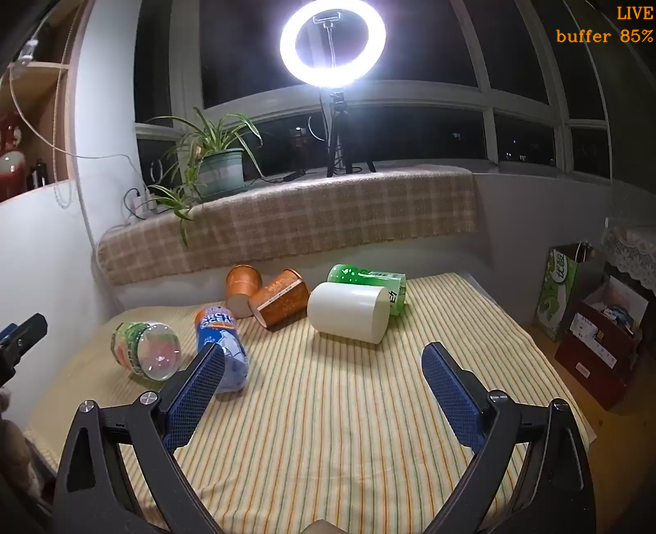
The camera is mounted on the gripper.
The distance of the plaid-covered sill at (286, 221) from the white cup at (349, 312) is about 24.0 centimetres.
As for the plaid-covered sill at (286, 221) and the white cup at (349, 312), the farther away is the plaid-covered sill.
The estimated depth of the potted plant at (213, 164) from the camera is 53.0 centimetres.
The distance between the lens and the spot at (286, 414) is 23.7 centimetres.
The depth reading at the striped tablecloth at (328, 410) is 23.6 centimetres.
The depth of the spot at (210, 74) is 91.4 centimetres.
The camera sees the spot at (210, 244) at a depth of 48.7 centimetres.
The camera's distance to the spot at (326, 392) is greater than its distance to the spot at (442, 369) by 17.5 centimetres.
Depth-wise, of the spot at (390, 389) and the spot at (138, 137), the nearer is the spot at (390, 389).
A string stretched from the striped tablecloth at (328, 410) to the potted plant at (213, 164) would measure 57.1 centimetres.
